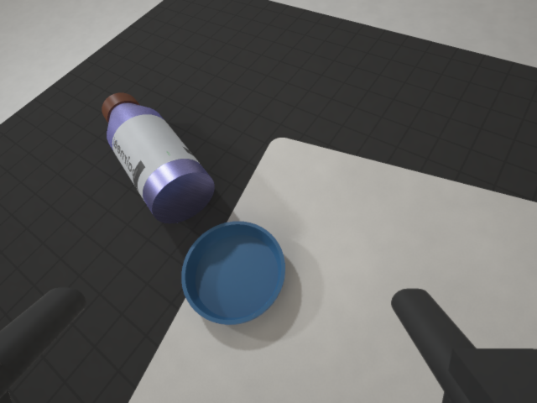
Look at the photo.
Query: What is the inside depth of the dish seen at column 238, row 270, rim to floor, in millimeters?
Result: 11 mm
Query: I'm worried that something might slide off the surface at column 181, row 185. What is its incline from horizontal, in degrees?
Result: 90°
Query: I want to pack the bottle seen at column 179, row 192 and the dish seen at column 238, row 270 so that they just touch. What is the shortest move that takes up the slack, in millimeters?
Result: 26 mm
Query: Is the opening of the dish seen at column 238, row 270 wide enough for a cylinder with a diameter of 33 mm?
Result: Yes
